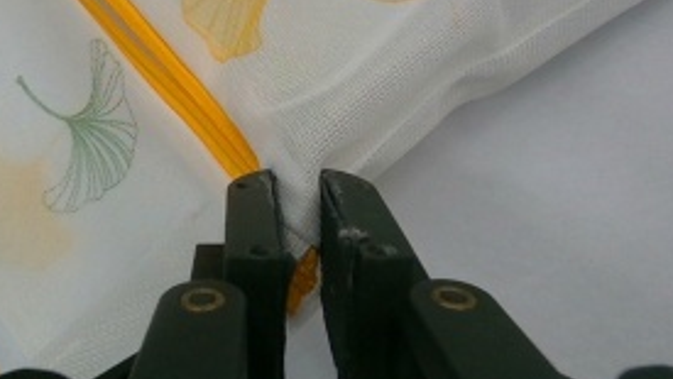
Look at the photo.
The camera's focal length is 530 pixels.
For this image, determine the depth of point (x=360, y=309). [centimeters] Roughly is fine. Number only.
8
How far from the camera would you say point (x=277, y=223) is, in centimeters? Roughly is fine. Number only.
9
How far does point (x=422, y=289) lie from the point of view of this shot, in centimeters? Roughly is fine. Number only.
8
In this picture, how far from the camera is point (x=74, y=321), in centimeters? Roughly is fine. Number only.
16
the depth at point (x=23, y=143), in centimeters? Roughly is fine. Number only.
17
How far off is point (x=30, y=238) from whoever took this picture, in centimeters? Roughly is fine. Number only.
16
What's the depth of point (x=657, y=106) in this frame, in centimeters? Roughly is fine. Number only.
16
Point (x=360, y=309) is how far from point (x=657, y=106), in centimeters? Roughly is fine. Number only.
12
